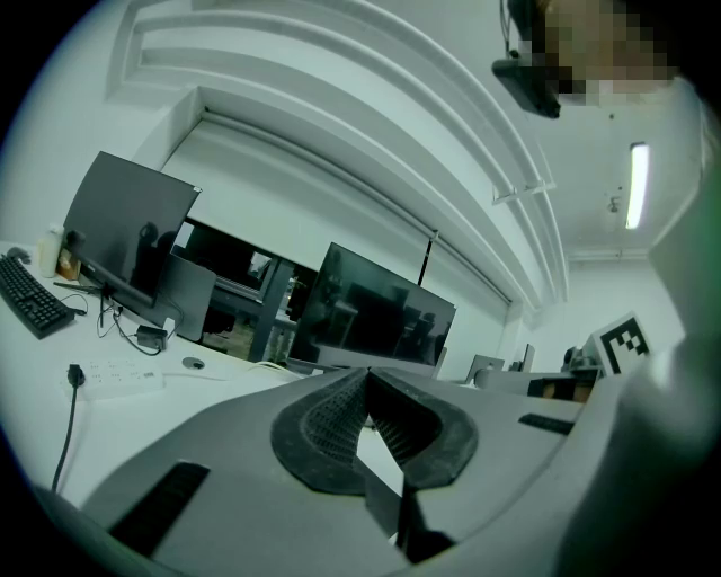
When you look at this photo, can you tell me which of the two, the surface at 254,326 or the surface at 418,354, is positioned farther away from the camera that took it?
surface at 254,326
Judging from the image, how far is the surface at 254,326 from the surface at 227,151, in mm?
925
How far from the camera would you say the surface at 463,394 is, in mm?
64
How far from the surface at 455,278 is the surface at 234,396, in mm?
1512
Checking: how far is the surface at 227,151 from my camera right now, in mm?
581
